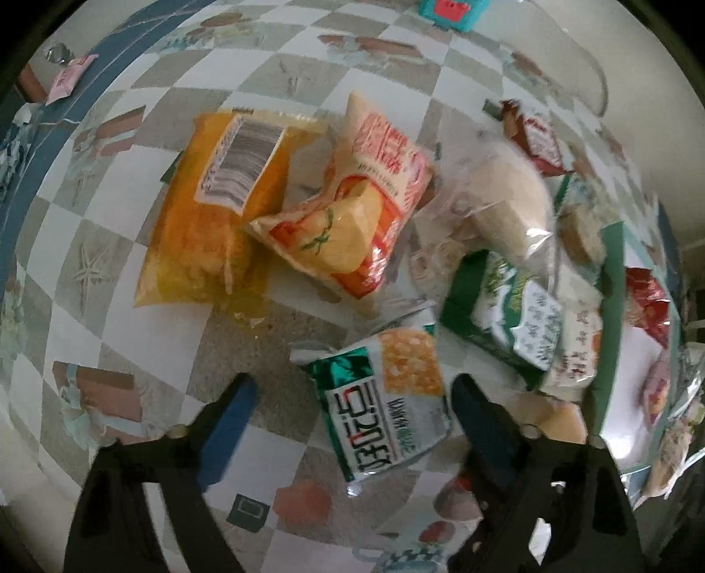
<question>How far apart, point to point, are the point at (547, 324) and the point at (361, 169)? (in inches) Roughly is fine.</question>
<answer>roughly 5 inches</answer>
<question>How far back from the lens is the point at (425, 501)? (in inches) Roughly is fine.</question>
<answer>Looks like 5 inches.</answer>
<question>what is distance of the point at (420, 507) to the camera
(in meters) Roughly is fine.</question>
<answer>That's 0.12 meters.</answer>
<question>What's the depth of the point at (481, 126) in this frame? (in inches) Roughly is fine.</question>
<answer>6 inches or so.</answer>
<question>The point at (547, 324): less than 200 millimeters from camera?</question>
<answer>yep</answer>
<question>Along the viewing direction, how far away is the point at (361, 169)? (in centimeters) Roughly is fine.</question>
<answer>Around 10 centimeters.</answer>
